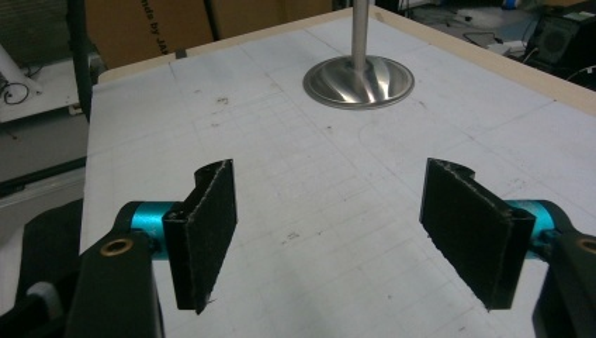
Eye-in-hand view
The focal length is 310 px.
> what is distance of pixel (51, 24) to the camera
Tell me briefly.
The image puts pixel (51, 24) at a depth of 199.8 cm.
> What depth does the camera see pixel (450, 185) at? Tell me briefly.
The camera depth at pixel (450, 185) is 8.7 cm.
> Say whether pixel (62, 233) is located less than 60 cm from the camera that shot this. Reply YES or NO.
YES
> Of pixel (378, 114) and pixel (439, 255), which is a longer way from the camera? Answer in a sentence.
Of pixel (378, 114) and pixel (439, 255), the more distant from the viewpoint is pixel (378, 114).
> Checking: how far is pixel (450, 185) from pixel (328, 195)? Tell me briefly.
The estimated distance from pixel (328, 195) to pixel (450, 185) is 18.7 cm.
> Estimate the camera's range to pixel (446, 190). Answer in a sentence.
Relative to the camera, pixel (446, 190) sits at a depth of 8.9 cm.
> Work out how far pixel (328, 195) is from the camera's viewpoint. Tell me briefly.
The distance between the lens and pixel (328, 195) is 27.2 cm.
